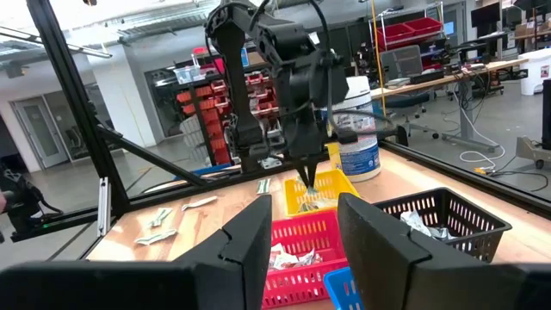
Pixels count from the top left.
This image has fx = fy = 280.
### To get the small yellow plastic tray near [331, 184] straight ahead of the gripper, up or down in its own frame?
down

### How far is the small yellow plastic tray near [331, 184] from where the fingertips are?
43.3 centimetres

